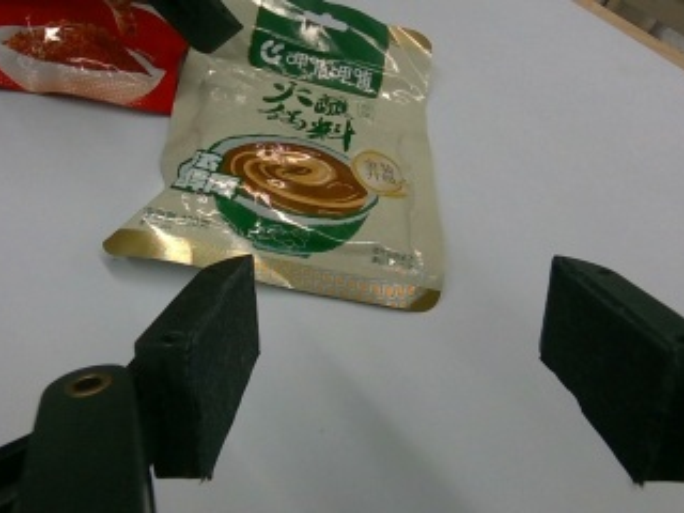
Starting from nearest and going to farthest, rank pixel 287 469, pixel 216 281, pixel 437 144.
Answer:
pixel 216 281
pixel 287 469
pixel 437 144

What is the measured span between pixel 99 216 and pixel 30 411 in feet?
0.245

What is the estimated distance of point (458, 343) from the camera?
17.5 cm

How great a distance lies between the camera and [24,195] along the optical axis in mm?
182

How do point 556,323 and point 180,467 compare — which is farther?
point 556,323

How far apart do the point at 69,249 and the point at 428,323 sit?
13.5 cm

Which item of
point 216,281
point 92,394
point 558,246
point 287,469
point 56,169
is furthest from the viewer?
point 558,246

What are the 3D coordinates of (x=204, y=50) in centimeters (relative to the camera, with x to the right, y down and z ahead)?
(-6.2, -9.4, 21.2)

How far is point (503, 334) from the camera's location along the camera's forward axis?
0.592 ft

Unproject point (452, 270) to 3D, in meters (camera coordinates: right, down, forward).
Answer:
(0.047, 0.006, 0.195)

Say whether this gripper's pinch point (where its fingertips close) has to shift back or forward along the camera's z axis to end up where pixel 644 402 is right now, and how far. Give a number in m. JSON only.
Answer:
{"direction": "back", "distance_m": 0.042}

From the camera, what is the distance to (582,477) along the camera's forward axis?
5.99 inches

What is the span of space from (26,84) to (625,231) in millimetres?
292

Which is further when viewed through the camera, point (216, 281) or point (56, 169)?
point (56, 169)

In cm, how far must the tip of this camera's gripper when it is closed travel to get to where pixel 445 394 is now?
6.9

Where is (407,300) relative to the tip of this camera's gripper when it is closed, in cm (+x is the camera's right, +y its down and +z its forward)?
(1.2, 1.0, 6.7)

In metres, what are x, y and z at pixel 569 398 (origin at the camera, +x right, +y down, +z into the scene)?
(0.085, 0.053, 0.168)

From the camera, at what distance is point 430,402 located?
159mm

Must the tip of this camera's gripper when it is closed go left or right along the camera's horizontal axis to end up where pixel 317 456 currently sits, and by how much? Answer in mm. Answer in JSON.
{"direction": "left", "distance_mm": 21}

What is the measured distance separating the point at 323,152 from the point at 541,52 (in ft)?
0.722

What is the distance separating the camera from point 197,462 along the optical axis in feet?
0.230

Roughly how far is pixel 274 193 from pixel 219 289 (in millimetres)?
102

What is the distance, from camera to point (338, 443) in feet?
0.481

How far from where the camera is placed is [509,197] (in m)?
0.228

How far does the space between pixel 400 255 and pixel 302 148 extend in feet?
0.206

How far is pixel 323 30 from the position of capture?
25.9 cm
